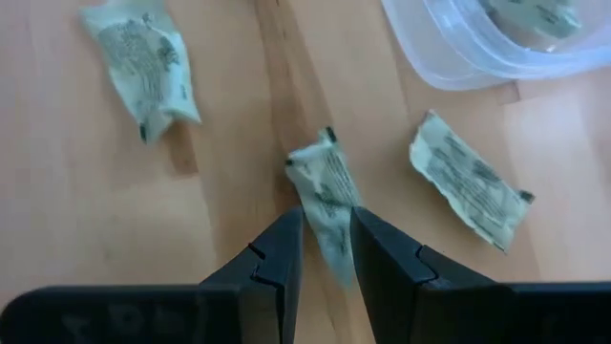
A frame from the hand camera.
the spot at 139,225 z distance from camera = 11.1 cm
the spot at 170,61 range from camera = 10.9 cm
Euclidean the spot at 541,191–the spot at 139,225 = 16.9 cm
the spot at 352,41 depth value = 13.0 cm
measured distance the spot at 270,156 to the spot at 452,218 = 8.1 cm
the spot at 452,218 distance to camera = 13.1 cm
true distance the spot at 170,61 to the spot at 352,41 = 7.3 cm
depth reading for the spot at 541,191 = 13.9 cm
